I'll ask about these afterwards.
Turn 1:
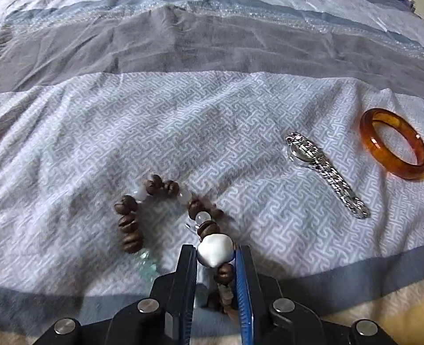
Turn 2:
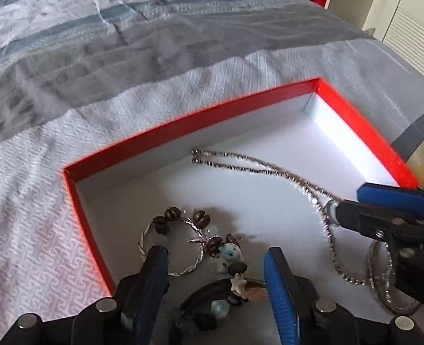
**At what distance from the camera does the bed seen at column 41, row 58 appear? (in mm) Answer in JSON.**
{"answer_mm": 274}

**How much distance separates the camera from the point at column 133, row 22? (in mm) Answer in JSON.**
{"answer_mm": 343}

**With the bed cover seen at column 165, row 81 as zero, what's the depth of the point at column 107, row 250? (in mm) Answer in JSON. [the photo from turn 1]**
{"answer_mm": -88}

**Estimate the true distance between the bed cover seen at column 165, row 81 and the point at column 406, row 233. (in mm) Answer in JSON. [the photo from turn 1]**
{"answer_mm": 217}

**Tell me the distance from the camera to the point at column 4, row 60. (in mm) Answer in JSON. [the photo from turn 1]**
{"answer_mm": 232}

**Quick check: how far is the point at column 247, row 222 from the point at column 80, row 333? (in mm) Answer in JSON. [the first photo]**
{"answer_mm": 100}

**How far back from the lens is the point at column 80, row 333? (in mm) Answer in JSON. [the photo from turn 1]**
{"answer_mm": 64}

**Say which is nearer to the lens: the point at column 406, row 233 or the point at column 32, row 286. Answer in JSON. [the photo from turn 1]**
{"answer": "point at column 32, row 286"}

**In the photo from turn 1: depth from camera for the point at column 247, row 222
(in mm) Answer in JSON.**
{"answer_mm": 143}

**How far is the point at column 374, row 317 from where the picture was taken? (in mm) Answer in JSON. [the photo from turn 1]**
{"answer_mm": 111}

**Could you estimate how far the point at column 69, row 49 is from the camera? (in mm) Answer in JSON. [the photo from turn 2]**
{"answer_mm": 287}

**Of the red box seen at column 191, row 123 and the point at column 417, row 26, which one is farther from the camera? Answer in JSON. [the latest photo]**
{"answer": "point at column 417, row 26"}

